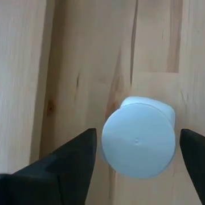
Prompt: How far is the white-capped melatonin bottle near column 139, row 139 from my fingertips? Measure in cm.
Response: 0.7 centimeters.

